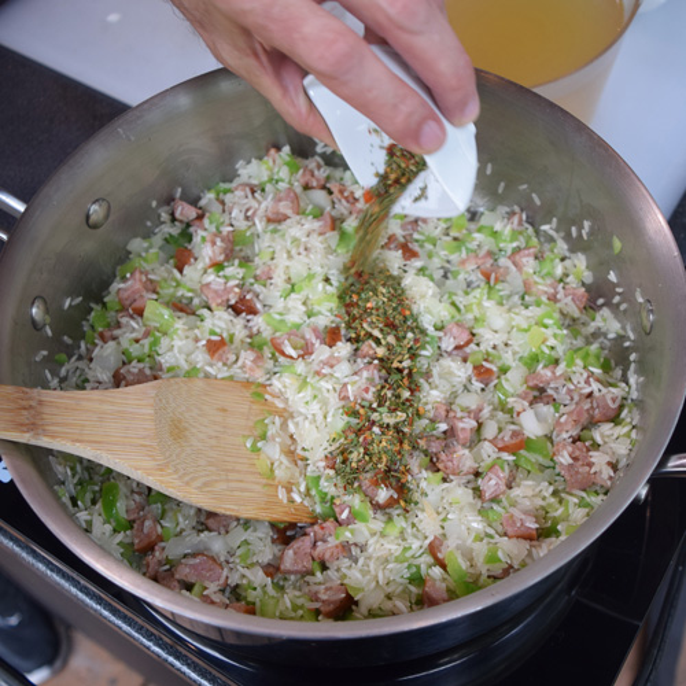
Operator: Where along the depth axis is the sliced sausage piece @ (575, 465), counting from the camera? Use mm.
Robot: 479
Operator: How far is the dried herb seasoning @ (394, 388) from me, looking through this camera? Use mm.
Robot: 501
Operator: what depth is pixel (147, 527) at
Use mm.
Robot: 484
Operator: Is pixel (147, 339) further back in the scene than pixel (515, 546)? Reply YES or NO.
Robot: YES.
